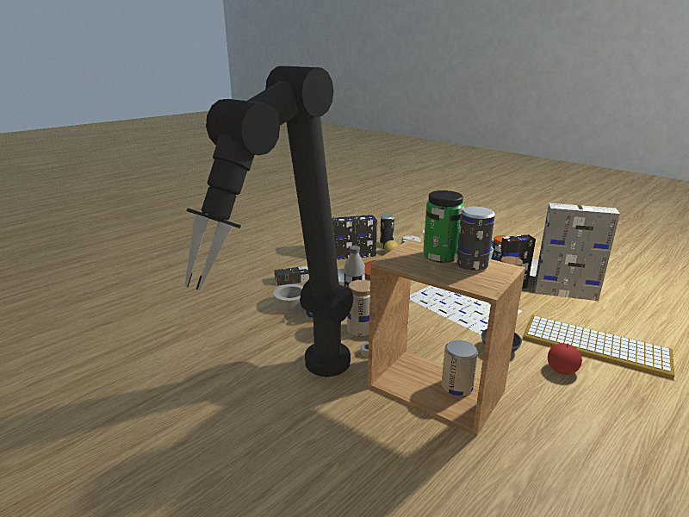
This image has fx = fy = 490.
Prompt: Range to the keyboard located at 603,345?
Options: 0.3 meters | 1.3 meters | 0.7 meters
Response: 1.3 meters

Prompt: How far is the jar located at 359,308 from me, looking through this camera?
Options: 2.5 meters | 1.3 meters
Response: 1.3 meters

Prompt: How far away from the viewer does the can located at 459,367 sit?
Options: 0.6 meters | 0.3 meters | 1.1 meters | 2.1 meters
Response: 1.1 meters

